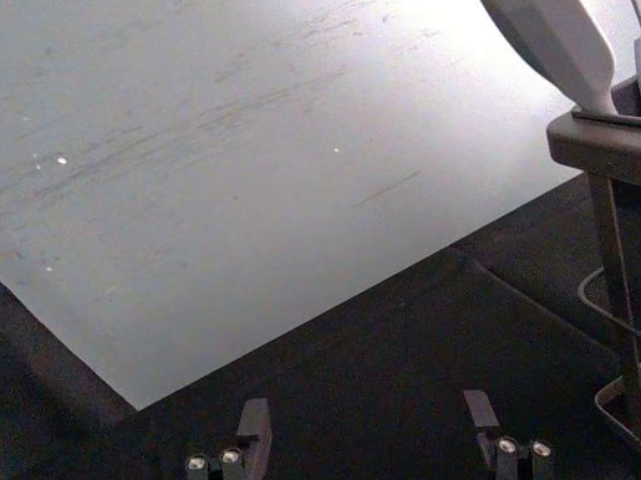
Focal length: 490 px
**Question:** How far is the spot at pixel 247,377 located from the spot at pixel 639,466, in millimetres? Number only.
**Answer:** 269

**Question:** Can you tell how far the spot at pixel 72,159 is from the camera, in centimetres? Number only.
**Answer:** 60.9

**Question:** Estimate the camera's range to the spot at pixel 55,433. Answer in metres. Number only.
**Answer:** 0.596

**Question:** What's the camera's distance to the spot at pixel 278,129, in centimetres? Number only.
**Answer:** 66.4

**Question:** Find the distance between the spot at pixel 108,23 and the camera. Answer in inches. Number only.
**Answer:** 22.4

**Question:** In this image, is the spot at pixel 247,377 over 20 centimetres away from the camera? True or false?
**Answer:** True.

